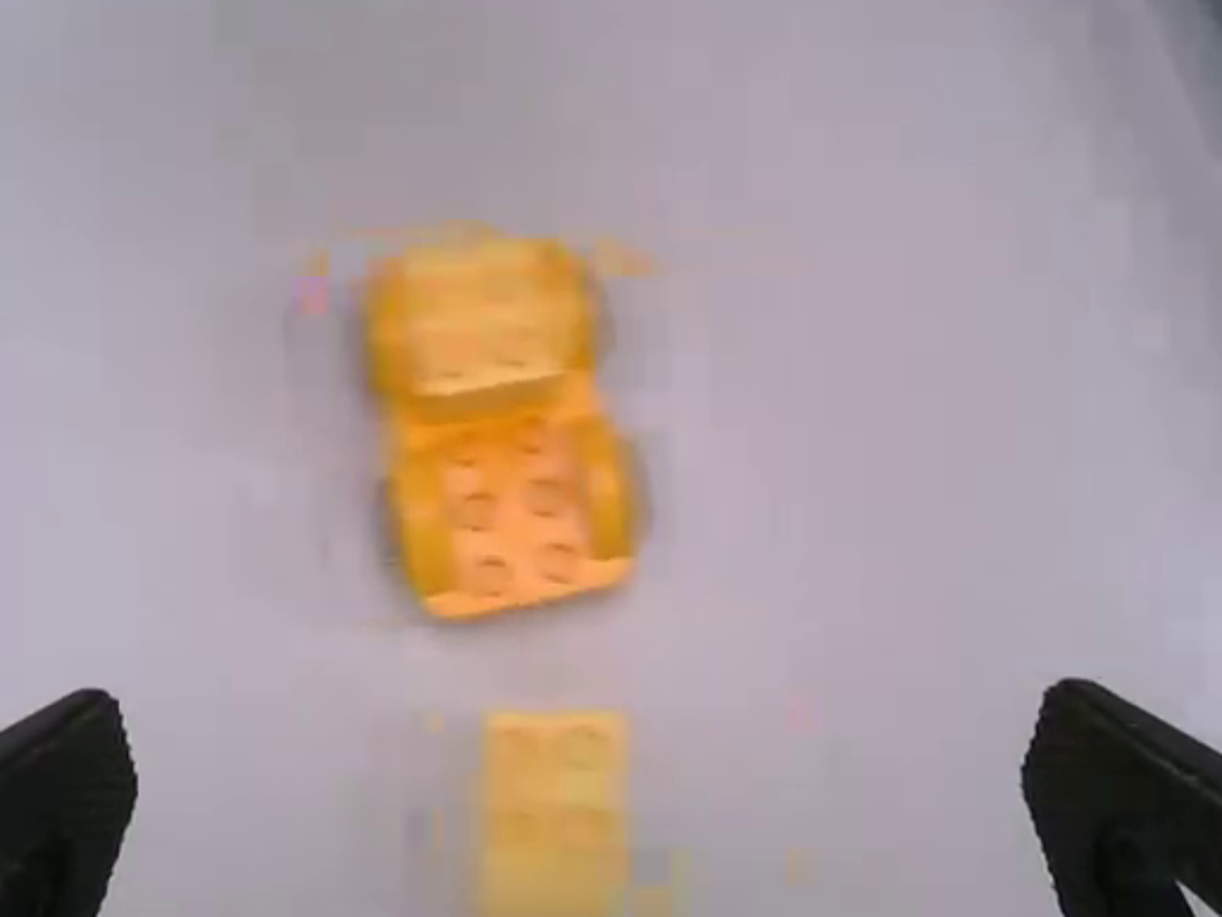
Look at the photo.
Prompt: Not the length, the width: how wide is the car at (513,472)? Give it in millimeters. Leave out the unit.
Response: 53

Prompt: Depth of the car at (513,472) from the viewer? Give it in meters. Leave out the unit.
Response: 0.223

